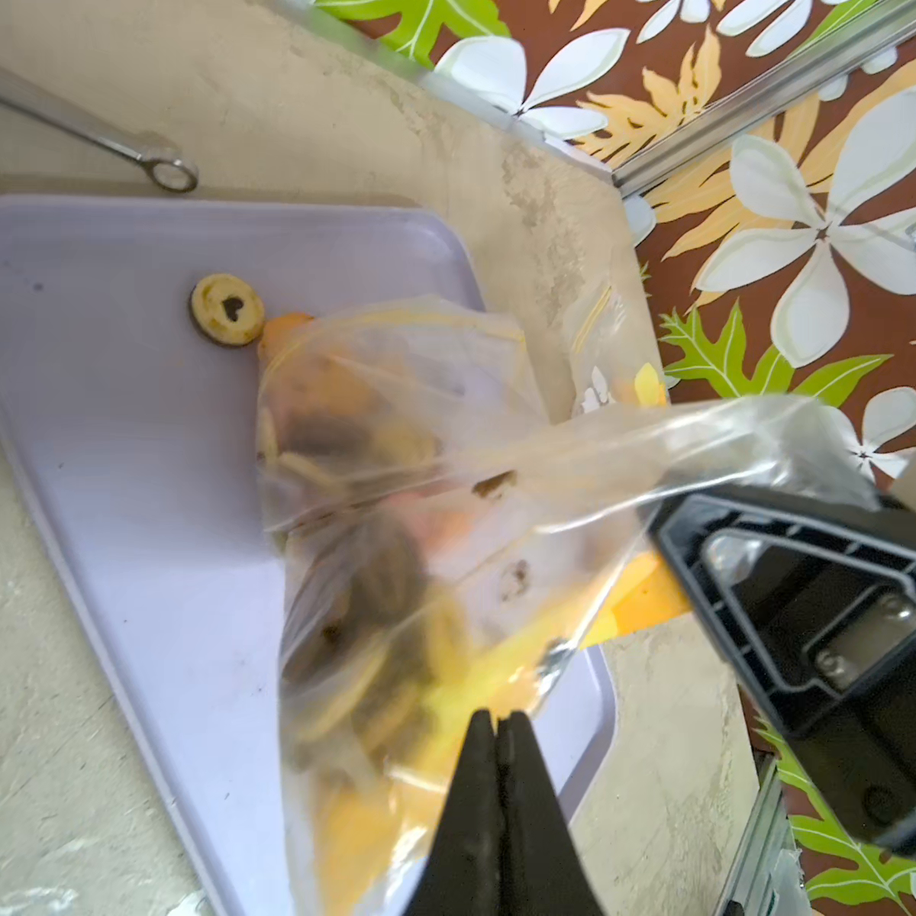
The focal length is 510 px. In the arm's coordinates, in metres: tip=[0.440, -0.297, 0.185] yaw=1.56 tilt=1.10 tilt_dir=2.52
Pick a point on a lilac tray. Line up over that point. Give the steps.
Lilac tray: at (121, 408)
Spot straight below the gripper: (182, 698)
Offset right in the picture ~ -0.042 m
Offset up in the picture ~ 0.100 m
Picture right, in the arm's axes = (cos(yaw), sin(yaw)) = (cos(1.56), sin(1.56)) = (0.011, 1.000)
Picture up, in the arm's axes = (-sin(yaw), cos(yaw)) = (-1.000, 0.011)
Move = offset right * picture right + offset up * picture up = -0.042 * (0.011, 1.000) + 0.100 * (-1.000, 0.011) = (-0.100, -0.041) m
Target = tip + move = (0.440, -0.297) + (-0.100, -0.041) = (0.340, -0.338) m
Distance to move = sqrt((-0.100)**2 + (-0.041)**2) = 0.108 m
Lined up to begin with (within 0.02 m)? 0.108 >= 0.02, so no
